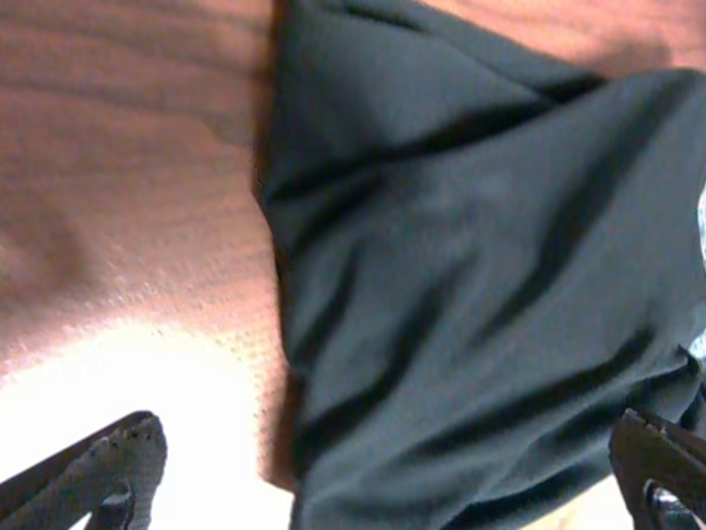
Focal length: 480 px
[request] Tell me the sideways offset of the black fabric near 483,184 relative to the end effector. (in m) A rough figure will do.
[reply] 0.04 meters to the right
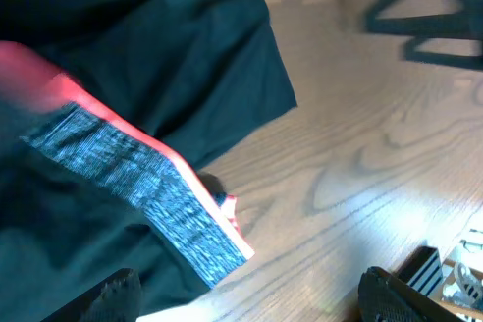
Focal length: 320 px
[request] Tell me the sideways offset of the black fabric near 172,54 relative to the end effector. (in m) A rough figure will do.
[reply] 0.06 meters to the left
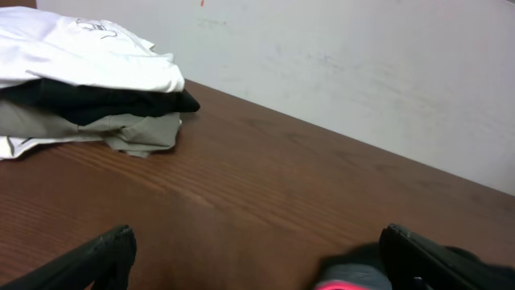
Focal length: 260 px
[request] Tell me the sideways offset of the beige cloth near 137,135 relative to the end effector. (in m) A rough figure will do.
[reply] 0.15 meters to the left
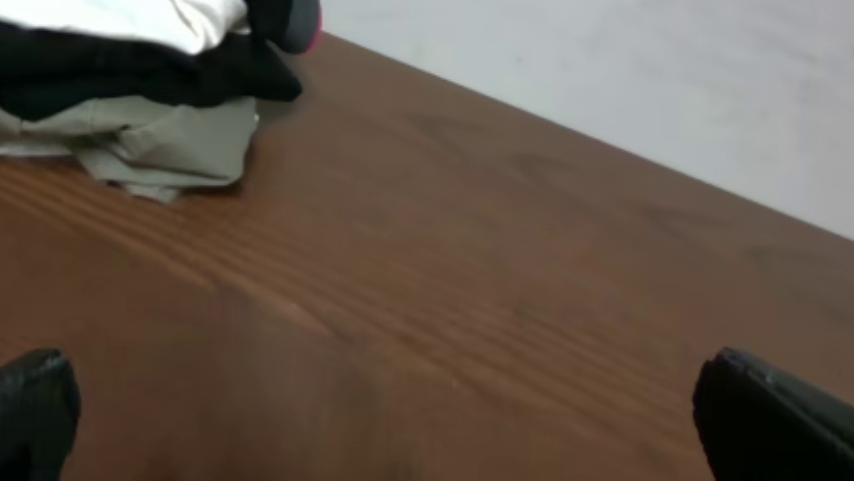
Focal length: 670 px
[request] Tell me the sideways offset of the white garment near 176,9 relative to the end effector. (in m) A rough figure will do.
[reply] 0.11 meters to the left
